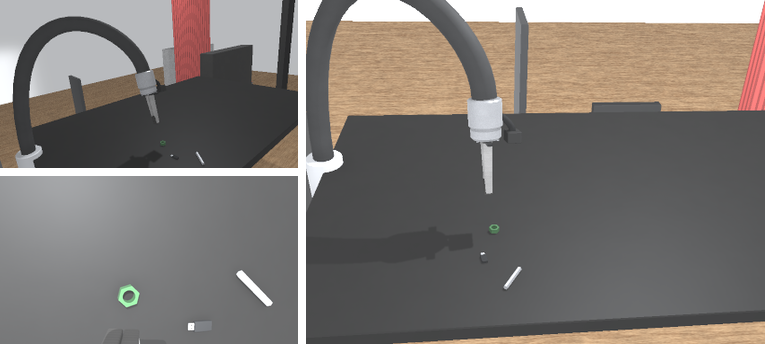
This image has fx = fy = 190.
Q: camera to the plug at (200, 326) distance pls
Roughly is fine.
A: 22 cm
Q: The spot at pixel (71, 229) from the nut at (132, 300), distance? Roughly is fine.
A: 9 cm
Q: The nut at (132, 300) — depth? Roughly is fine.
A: 19 cm
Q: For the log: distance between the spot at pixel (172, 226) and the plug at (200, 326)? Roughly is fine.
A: 12 cm
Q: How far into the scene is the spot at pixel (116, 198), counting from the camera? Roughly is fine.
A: 19 cm
